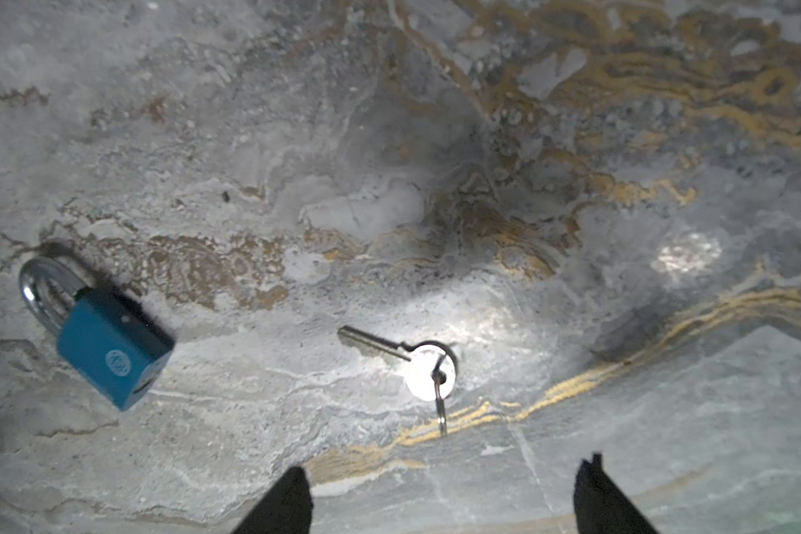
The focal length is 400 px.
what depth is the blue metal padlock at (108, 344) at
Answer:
About 149 millimetres
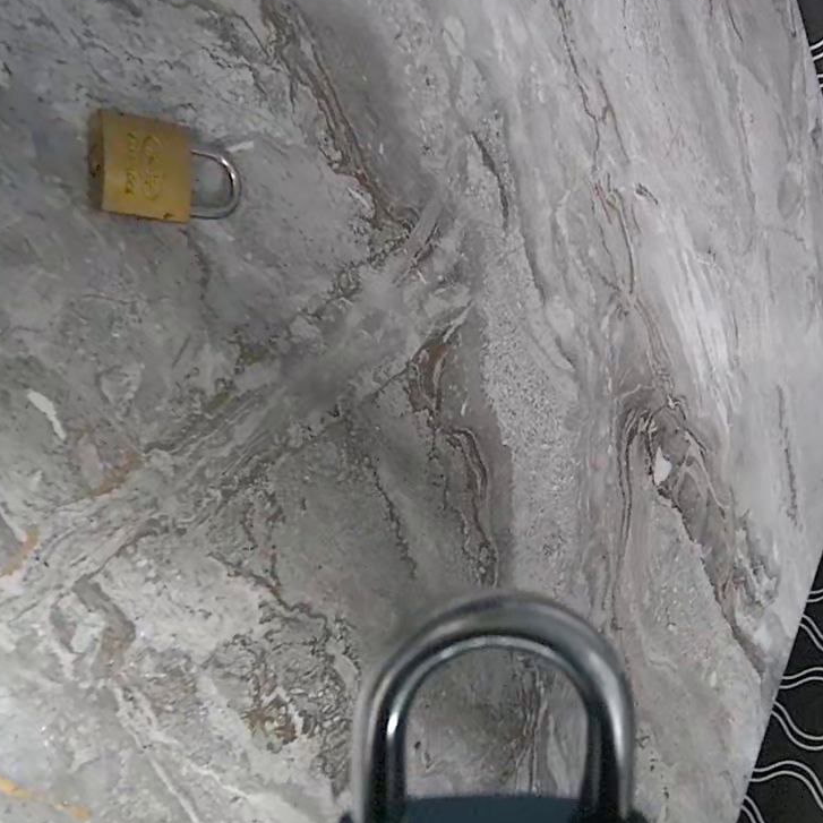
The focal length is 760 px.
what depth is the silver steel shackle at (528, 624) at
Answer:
About 83 millimetres
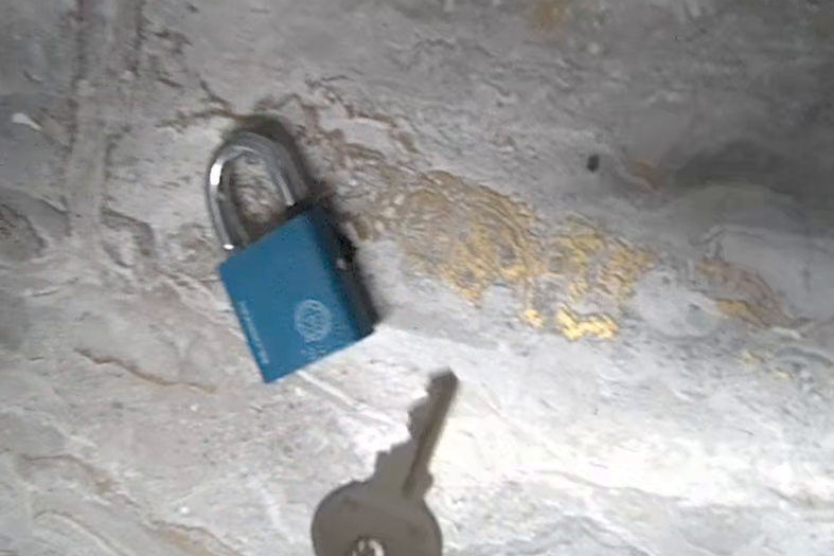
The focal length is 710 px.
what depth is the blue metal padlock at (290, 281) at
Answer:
About 185 millimetres
